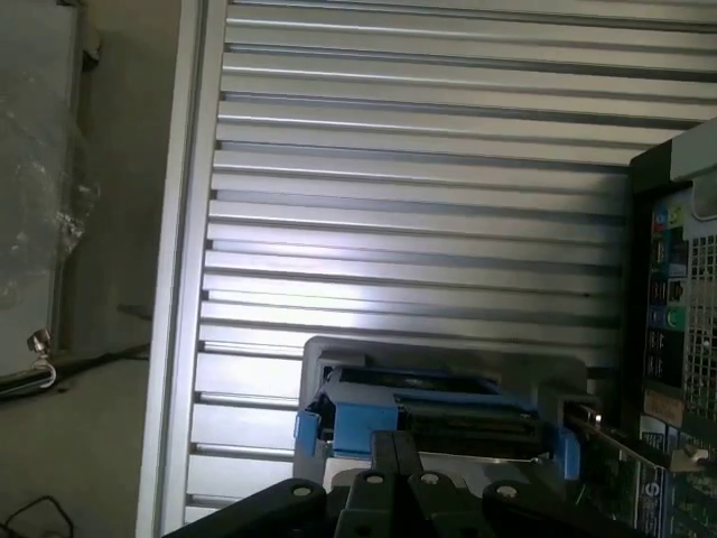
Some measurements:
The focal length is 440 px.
How far does the camera sit from the disk @ column 443, row 416?
=> About 18.6 centimetres.
how far away is the surface at column 124, row 44 from the camera in this shot
=> About 123.8 centimetres.
Depth comparison between the surface at column 253, row 444 and the surface at column 130, row 274: which is farther?
=> The surface at column 130, row 274.
which one closer to camera, the surface at column 19, row 379 or the surface at column 148, row 30?
=> The surface at column 19, row 379.
distance the disk @ column 443, row 416 and the surface at column 130, row 274
=> About 119.9 centimetres.
how far between the surface at column 253, row 444 and the surface at column 124, row 44
=> About 132.6 centimetres.
Depth estimate for the surface at column 331, row 221, please.
=> About 34.6 centimetres.
